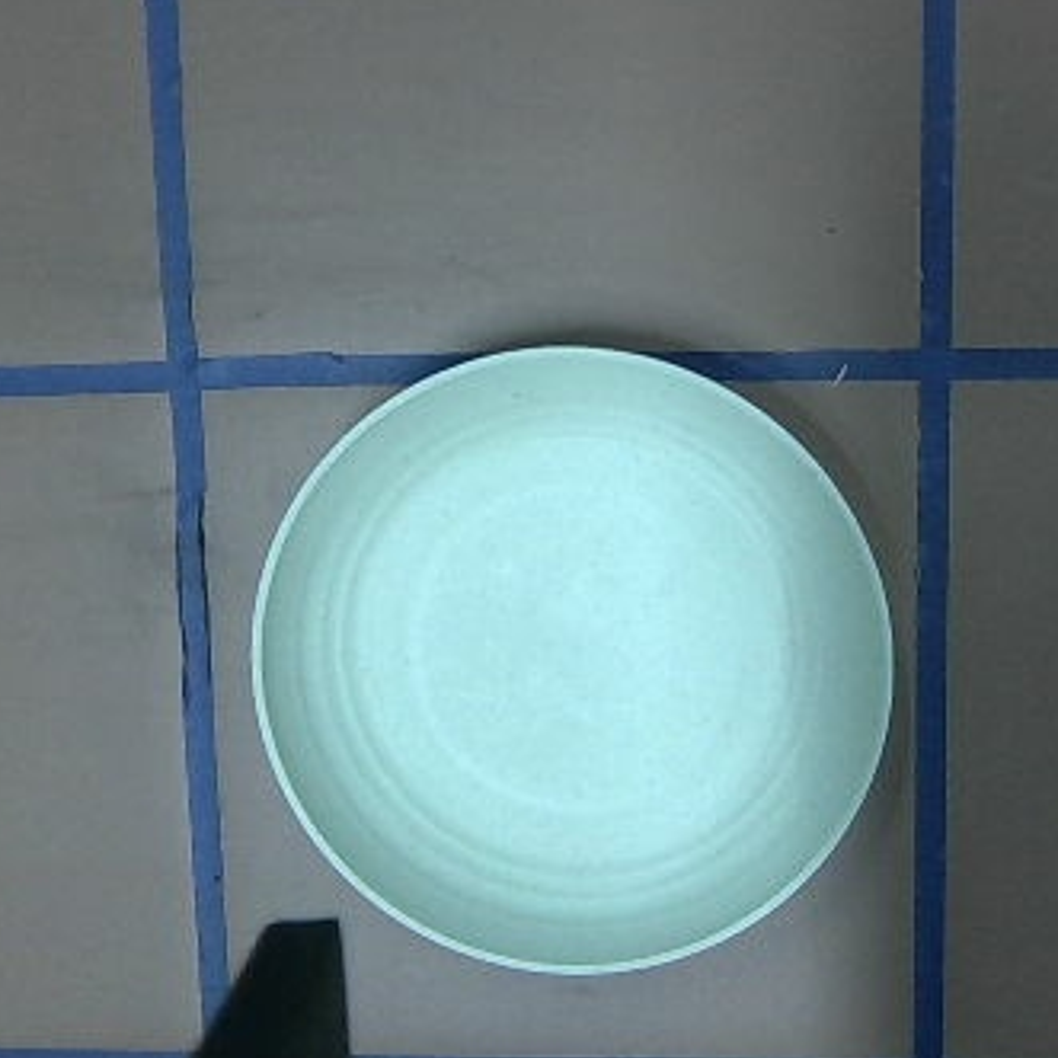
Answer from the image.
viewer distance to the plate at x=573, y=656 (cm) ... 48
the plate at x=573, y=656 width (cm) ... 20
